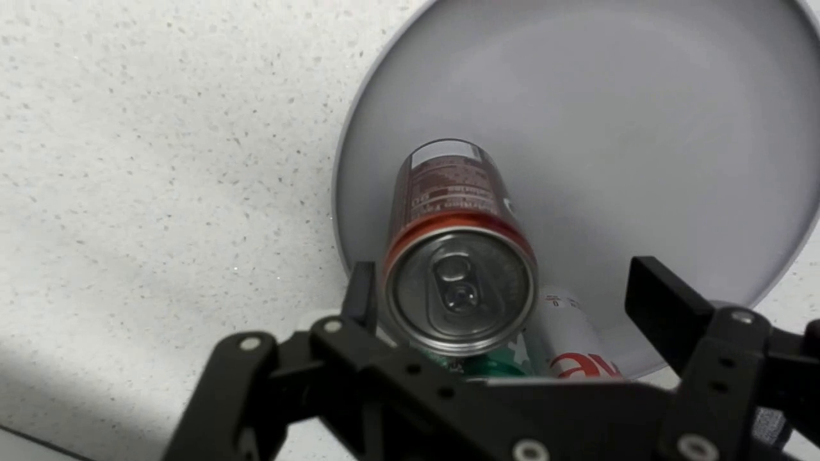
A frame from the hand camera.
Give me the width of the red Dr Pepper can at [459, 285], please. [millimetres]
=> It's about 50 millimetres across.
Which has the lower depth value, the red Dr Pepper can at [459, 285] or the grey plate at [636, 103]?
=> It looks like the red Dr Pepper can is nearer.
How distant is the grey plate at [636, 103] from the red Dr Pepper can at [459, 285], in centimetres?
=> About 14.9 centimetres.
